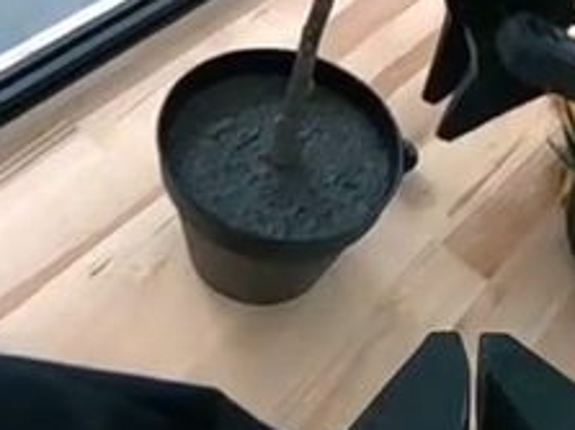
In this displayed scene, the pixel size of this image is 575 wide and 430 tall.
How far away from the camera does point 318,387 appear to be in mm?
451

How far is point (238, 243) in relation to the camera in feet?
1.30

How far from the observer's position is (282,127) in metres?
0.41

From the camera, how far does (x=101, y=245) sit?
48.0 centimetres

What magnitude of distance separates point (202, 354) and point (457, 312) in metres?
0.15

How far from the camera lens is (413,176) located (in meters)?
0.54

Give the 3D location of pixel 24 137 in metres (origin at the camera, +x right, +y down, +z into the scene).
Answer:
(-0.150, -0.045, 0.514)

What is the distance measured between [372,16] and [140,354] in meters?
0.31

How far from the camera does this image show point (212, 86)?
44.9cm

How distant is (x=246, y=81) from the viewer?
45.4 cm

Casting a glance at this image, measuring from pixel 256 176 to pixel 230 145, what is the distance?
2.2 cm

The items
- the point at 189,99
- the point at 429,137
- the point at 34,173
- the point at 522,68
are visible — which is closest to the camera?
the point at 522,68

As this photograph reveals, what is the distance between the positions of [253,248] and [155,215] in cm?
12.1

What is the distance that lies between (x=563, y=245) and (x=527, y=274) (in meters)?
0.04

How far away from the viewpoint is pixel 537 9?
0.42 meters

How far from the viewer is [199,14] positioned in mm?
593

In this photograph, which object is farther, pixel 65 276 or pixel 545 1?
pixel 65 276

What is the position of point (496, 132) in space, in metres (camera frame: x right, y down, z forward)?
(0.148, -0.058, 0.577)

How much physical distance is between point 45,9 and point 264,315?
4.632ft

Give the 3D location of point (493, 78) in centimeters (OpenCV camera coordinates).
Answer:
(10.7, -7.1, 42.4)

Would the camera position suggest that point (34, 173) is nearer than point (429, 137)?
Yes

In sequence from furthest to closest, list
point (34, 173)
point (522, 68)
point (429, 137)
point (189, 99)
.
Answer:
point (429, 137), point (34, 173), point (189, 99), point (522, 68)
